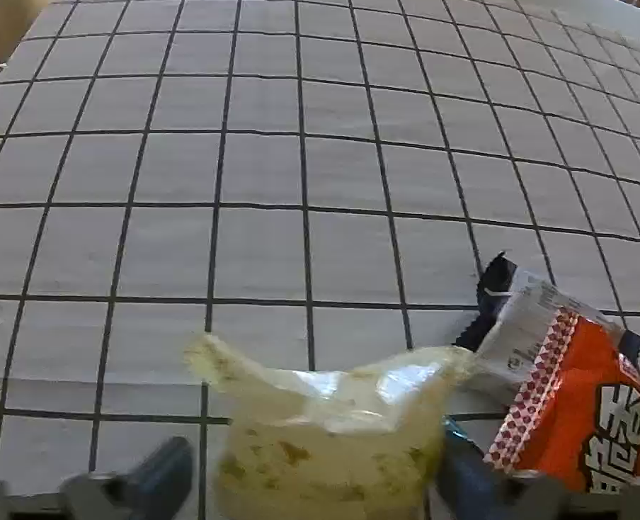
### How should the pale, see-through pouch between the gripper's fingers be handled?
Grip it gently so the soft plastic doesn't burst or tear.

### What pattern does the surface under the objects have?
A grid of dark lines

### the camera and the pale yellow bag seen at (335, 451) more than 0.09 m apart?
Yes.

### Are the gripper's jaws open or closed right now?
Open

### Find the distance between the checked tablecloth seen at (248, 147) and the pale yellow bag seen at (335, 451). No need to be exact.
0.16 m.

